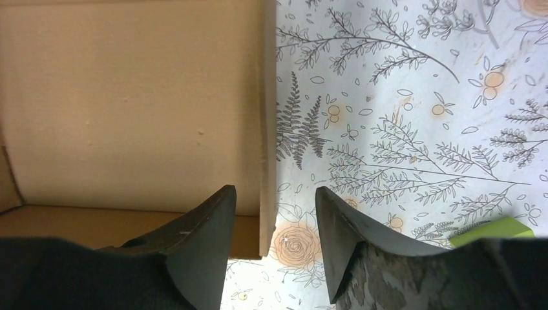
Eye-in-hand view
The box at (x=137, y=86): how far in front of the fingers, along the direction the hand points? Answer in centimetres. 11.4 centimetres
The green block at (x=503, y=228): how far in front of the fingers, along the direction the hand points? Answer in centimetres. 1.6 centimetres
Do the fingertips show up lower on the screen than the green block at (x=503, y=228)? no
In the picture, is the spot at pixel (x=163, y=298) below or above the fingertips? below
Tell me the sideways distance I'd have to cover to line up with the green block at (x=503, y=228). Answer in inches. 7.1 inches right
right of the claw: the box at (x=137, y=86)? no
